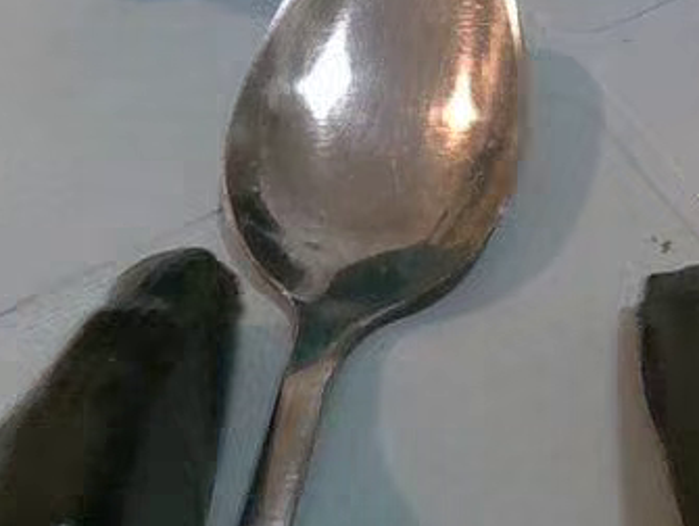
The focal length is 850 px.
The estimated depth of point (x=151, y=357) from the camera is 3.1 inches.
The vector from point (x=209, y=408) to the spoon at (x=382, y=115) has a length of 1.9 inches.
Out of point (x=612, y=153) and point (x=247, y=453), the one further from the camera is point (x=612, y=153).
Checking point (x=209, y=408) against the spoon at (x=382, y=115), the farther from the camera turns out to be the spoon at (x=382, y=115).
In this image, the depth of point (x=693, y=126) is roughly 5.1 inches.
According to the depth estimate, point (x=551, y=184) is 4.9 inches from the camera.
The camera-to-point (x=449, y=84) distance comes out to 4.7 inches.
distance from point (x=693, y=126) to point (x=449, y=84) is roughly 1.6 inches
